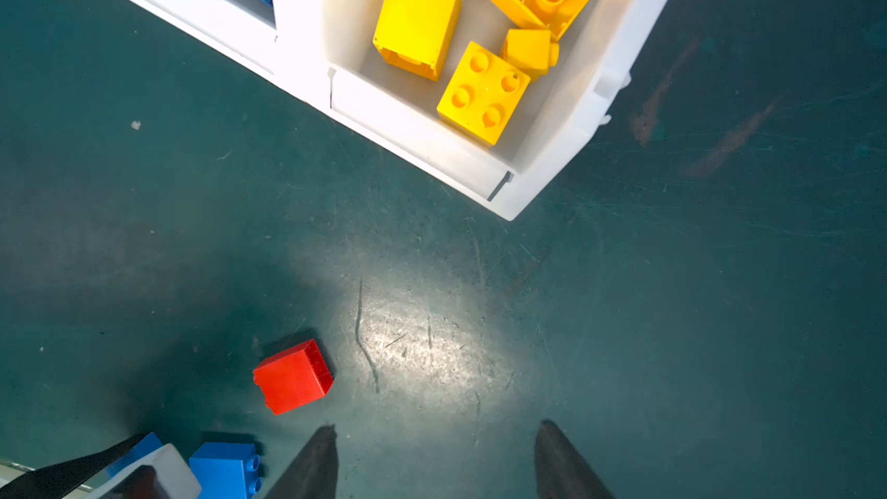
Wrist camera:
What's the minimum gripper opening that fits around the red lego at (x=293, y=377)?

approx. 4.4 cm

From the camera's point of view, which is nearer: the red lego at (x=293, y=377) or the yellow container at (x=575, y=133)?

the yellow container

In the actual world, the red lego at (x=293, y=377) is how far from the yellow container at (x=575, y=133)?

approx. 20.2 cm

